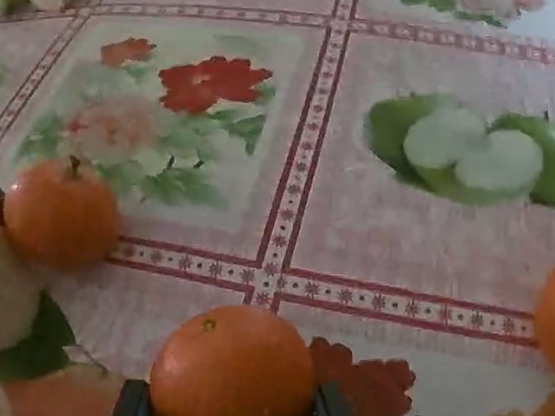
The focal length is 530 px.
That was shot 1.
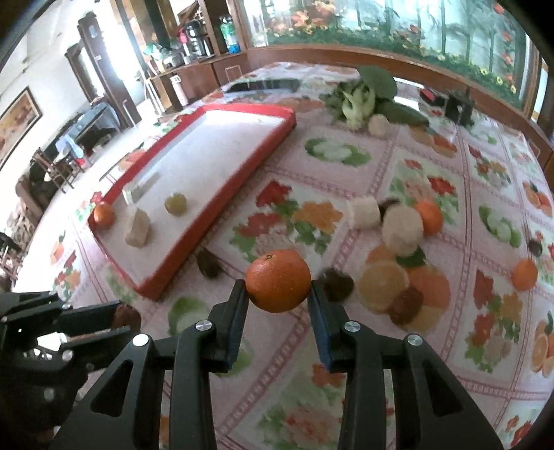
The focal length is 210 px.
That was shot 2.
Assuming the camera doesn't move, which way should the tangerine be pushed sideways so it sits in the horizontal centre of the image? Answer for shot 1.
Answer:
Right.
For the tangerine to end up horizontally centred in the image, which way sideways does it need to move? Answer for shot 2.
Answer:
Left.
